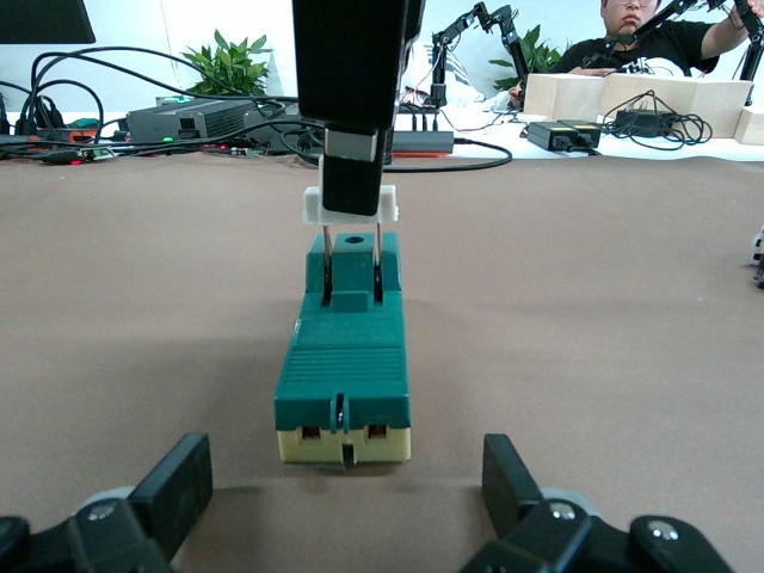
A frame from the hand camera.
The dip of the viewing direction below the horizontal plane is 26 degrees.
